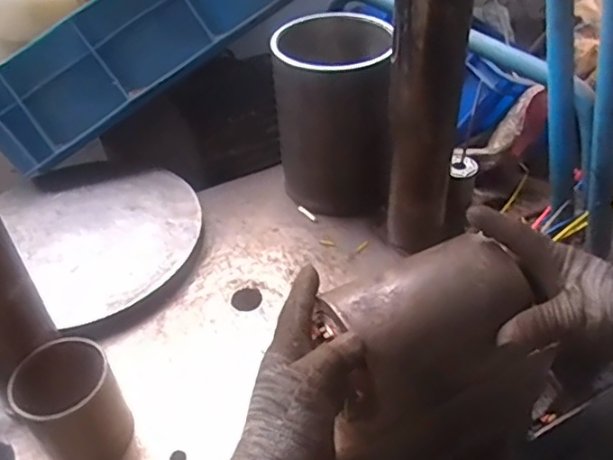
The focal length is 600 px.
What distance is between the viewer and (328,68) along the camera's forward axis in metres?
0.57

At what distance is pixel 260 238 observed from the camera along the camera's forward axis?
66.9 cm

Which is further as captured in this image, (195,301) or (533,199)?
(533,199)

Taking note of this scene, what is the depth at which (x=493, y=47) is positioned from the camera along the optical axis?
2.338 feet

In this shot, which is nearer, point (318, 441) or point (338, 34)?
point (318, 441)

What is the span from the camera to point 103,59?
2.251 ft

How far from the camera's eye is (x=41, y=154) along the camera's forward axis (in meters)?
0.70

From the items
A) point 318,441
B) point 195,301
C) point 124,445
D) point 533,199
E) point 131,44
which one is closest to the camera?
point 318,441

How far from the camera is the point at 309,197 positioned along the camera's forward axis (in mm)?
682

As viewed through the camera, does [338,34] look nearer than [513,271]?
No

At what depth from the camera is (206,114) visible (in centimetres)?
85.8

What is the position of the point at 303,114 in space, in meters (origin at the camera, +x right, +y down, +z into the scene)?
(-0.003, -0.117, 0.606)

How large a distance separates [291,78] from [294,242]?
0.18 m

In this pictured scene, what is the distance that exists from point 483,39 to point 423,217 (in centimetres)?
25.4

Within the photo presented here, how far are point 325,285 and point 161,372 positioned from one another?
17.9cm

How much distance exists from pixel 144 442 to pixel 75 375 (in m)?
0.09

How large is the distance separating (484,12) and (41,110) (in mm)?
911

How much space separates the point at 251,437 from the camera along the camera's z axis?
1.202 ft

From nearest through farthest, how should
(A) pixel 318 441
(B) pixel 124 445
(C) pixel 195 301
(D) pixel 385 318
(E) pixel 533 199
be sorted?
(A) pixel 318 441, (D) pixel 385 318, (B) pixel 124 445, (C) pixel 195 301, (E) pixel 533 199

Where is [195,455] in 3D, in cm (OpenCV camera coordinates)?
(-8.9, 18.0, 48.4)

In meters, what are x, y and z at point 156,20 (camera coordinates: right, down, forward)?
(-0.173, -0.242, 0.693)

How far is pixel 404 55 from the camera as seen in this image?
0.51 m

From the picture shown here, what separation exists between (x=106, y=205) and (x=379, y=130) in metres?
0.32
